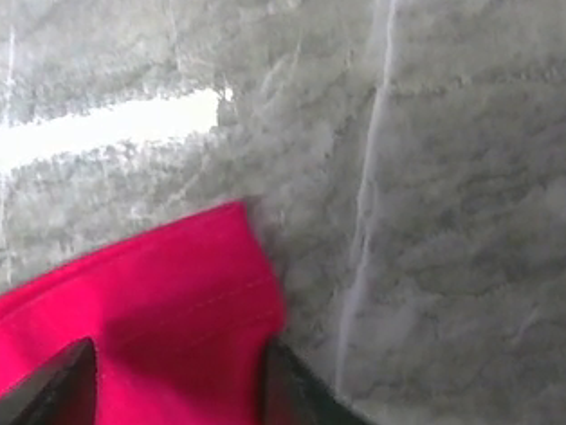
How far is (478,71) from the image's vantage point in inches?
5.21

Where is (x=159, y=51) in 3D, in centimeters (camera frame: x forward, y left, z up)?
(13.8, 2.4, 3.1)

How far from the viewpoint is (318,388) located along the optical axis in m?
0.113

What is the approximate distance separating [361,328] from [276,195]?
1.27 inches

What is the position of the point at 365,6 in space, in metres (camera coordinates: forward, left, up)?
(0.132, -0.014, 0.037)

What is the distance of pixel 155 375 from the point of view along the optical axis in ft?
0.500

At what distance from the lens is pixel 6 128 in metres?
0.145

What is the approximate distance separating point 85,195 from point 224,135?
32 millimetres

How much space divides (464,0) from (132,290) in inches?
3.33

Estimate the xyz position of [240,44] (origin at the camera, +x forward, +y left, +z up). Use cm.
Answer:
(13.6, 0.8, 3.1)

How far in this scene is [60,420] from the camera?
102 millimetres

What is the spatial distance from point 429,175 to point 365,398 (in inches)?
1.91

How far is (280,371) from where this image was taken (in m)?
0.124

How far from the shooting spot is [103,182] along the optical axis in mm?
145

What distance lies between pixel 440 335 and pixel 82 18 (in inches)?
3.72

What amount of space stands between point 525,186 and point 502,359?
0.114 ft

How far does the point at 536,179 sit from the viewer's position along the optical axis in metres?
0.135

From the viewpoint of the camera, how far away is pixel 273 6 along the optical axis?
134mm
